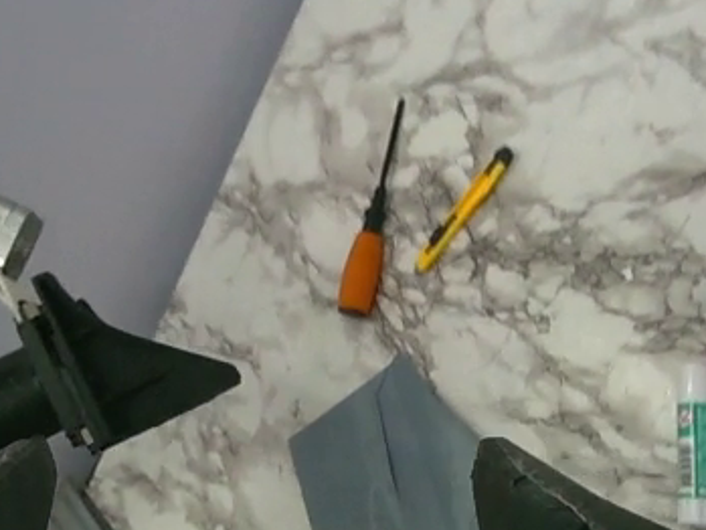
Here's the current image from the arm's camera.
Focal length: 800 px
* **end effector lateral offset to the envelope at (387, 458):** Right 7cm
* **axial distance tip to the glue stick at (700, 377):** 17cm
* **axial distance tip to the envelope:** 22cm
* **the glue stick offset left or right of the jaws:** Right 22cm
